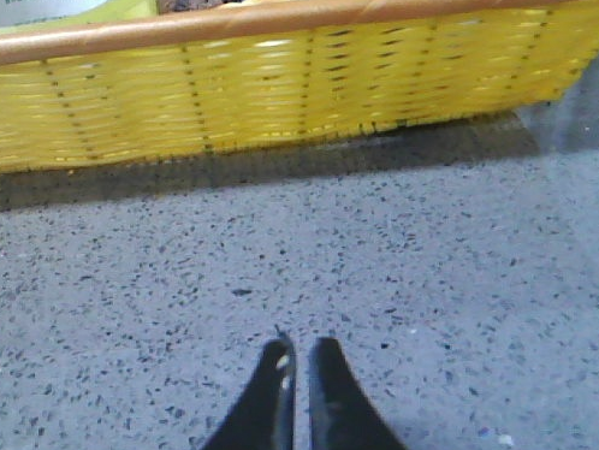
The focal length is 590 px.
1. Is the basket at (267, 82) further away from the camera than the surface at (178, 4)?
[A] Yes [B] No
[B]
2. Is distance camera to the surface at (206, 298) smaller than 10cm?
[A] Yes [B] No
[B]
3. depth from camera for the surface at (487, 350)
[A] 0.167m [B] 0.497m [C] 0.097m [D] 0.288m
[A]
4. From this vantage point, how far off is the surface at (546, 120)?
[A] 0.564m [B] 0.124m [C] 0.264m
[C]
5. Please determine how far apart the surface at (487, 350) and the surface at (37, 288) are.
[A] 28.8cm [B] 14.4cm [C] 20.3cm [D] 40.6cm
[B]
